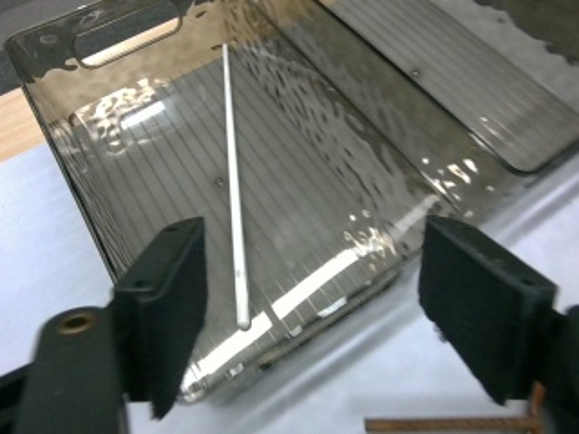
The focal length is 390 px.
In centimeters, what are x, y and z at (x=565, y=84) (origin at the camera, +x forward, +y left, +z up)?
(30.2, -21.2, 10.2)

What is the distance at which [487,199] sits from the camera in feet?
0.734

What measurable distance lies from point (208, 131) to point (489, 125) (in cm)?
21.6

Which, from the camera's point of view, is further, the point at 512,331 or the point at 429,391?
the point at 429,391

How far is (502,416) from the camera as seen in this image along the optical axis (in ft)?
0.662

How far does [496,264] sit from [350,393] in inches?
6.77

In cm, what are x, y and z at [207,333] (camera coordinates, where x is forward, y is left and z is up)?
(23.4, 4.9, -7.0)

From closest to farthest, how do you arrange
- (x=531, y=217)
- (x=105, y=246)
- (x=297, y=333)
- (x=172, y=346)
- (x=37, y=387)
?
(x=37, y=387), (x=172, y=346), (x=297, y=333), (x=105, y=246), (x=531, y=217)

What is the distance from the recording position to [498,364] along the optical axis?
7.4 cm

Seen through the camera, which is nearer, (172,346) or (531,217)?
(172,346)

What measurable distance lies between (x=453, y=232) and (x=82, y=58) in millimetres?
300

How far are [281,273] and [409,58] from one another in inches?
8.63

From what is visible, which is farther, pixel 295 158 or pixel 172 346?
pixel 295 158

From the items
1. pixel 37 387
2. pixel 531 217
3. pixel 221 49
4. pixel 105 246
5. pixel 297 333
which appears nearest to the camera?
pixel 37 387

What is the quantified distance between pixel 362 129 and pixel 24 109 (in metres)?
0.304

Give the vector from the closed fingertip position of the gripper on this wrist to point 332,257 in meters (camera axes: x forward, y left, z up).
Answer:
(0.142, -0.020, -0.019)

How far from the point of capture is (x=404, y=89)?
23.2 cm

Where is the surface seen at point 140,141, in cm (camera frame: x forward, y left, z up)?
(29.9, 11.5, 5.8)

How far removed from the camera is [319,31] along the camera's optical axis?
0.901 feet

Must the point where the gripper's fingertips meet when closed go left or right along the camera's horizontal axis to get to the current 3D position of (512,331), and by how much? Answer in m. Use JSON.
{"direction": "right", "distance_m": 0.032}

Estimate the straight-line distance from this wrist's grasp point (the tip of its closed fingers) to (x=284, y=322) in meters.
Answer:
0.136

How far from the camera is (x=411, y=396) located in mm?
220

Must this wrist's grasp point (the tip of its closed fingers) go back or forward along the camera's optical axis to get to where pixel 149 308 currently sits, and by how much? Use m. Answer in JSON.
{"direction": "back", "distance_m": 0.047}

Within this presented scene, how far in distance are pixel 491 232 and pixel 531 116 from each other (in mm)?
110

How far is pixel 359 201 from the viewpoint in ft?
0.890

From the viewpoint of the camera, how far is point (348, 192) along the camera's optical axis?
10.91 inches

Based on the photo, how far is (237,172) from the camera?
284 millimetres
